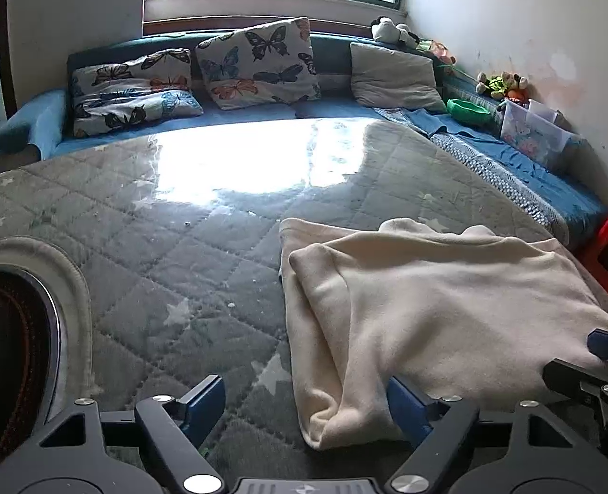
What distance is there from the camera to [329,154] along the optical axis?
425 mm

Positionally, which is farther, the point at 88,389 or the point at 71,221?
the point at 71,221

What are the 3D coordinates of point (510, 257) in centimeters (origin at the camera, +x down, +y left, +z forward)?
(0.4, -17.5, 26.7)

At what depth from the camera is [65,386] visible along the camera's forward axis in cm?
15.9

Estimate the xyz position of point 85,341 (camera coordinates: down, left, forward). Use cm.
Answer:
(5.4, 13.6, 18.5)

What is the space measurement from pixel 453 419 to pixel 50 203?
15.33 inches

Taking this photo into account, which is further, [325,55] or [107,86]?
[325,55]

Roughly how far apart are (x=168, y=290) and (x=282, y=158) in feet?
0.75

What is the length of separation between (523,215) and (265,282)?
328 millimetres

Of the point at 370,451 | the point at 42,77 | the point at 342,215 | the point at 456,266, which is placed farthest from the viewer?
the point at 42,77

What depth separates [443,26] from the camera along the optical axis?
7.296 ft

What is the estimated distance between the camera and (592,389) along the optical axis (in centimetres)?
12.5

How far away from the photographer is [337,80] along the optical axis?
1965mm

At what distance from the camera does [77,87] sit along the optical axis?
1.36 metres

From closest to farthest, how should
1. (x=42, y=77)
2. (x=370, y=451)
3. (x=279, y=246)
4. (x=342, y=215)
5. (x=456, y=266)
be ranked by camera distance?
(x=370, y=451)
(x=456, y=266)
(x=279, y=246)
(x=342, y=215)
(x=42, y=77)

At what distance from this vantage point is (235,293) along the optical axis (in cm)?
23.0

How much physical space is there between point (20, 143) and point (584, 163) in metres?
2.57

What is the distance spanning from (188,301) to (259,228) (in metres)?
0.09

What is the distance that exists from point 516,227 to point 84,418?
411 mm

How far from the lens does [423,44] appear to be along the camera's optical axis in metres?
2.15

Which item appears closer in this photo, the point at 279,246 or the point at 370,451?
the point at 370,451

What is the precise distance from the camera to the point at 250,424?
160 millimetres

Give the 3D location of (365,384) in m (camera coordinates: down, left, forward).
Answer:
(0.062, -0.028, 0.151)
